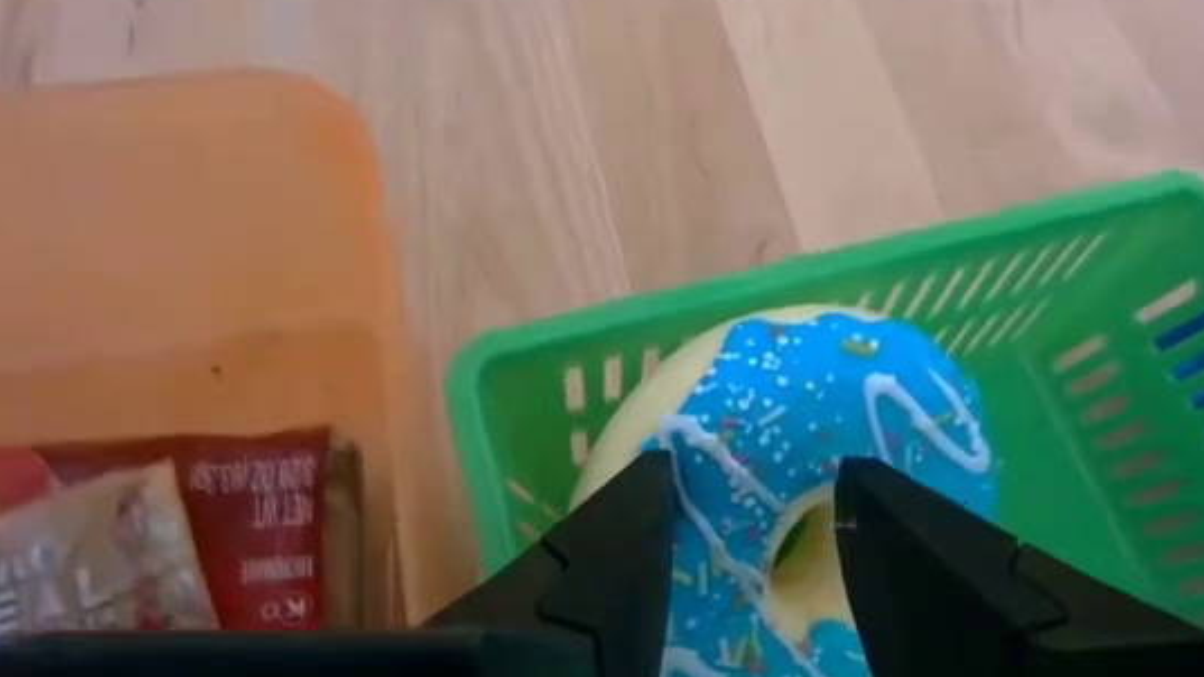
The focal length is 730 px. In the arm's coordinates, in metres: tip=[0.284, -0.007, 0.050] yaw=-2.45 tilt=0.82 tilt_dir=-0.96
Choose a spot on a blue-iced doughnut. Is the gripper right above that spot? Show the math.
Blue-iced doughnut: at (801, 512)
Where the gripper would land: (751, 478)
Error right in the picture ~ 0.008 m
Error up in the picture ~ -0.005 m
Picture right, in the arm's axes = (cos(yaw), sin(yaw)) = (cos(-2.45), sin(-2.45)) = (-0.770, -0.638)
Picture up, in the arm's axes = (-sin(yaw), cos(yaw)) = (0.638, -0.770)
Move = error right * picture right + error up * picture up = 0.008 * (-0.770, -0.638) + (-0.005) * (0.638, -0.770) = (-0.009, -0.001) m
Target = tip + move = (0.284, -0.007) + (-0.009, -0.001) = (0.275, -0.008) m
Distance to move = sqrt((-0.009)**2 + (-0.001)**2) = 0.009 m
Lined up (within 0.02 m)? 0.009 < 0.02, so yes
